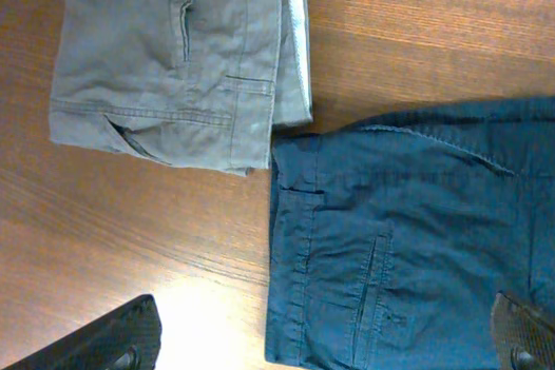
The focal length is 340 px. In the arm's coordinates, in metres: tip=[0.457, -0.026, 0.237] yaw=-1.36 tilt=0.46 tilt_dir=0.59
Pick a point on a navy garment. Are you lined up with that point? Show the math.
Navy garment: pixel (452, 203)
Spot straight below the gripper: (372, 220)
Gap right in the image ≈ 0.072 m
Gap up in the image ≈ 0.017 m
Image right, in the arm's axes = (cos(yaw), sin(yaw)) = (cos(-1.36), sin(-1.36)) = (0.209, -0.978)
Image up, in the arm's axes = (-sin(yaw), cos(yaw)) = (0.978, 0.209)
Move = gap right × image right + gap up × image up = 0.072 × (0.209, -0.978) + 0.017 × (0.978, 0.209) = (0.032, -0.067) m
Goal = tip + move = (0.457, -0.026) + (0.032, -0.067) = (0.489, -0.093) m
Distance to move = √(0.032² + (-0.067)²) = 0.074 m
Lined up (within 0.02 m)? 0.074 ≥ 0.02, so no
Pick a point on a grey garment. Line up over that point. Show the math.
Grey garment: pixel (173, 93)
Spot straight below the gripper: (372, 220)
Gap right in the image ≈ -0.189 m
Gap up in the image ≈ 0.121 m
Image right, in the arm's axes = (cos(yaw), sin(yaw)) = (cos(-1.36), sin(-1.36)) = (0.209, -0.978)
Image up, in the arm's axes = (-sin(yaw), cos(yaw)) = (0.978, 0.209)
Move = gap right × image right + gap up × image up = -0.189 × (0.209, -0.978) + 0.121 × (0.978, 0.209) = (0.079, 0.210) m
Goal = tip + move = (0.457, -0.026) + (0.079, 0.210) = (0.536, 0.184) m
Distance to move = √(0.079² + 0.210²) = 0.224 m
Lined up to begin with (within 0.02 m)? 0.224 ≥ 0.02, so no
